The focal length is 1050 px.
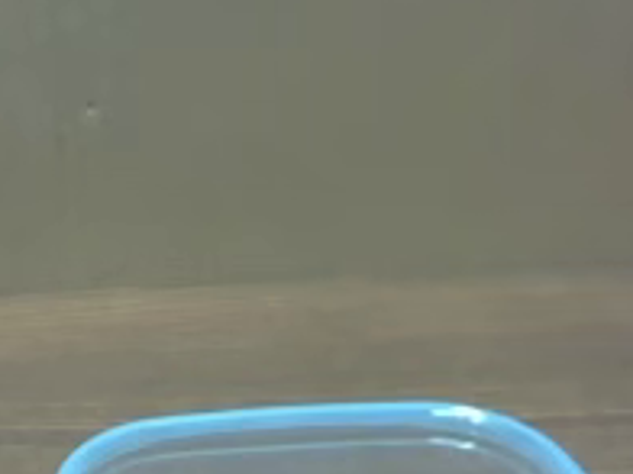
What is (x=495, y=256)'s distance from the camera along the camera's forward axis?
0.672 metres

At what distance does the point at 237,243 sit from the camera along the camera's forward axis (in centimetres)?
63.4

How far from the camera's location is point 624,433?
501mm

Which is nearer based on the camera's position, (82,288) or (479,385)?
(479,385)

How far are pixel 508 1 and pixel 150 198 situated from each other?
0.712ft

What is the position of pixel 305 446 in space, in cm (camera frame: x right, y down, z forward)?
(-0.4, 7.0, 35.8)

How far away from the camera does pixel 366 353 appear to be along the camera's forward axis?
562mm

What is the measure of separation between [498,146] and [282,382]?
8.03 inches

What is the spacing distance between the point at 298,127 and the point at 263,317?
0.358 ft

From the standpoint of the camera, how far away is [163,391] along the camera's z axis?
51.5 cm

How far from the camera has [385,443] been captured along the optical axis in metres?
0.363

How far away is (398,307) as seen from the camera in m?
0.615

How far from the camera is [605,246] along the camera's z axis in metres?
0.683

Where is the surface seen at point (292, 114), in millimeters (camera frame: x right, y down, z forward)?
(-16, -68, 612)

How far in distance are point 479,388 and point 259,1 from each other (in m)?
0.231

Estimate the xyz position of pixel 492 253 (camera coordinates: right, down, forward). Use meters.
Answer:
(0.098, 0.011, 0.670)

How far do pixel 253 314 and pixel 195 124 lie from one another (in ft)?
0.368

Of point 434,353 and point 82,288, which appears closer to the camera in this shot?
point 434,353

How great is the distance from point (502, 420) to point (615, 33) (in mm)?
334

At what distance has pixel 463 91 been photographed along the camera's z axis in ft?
2.062
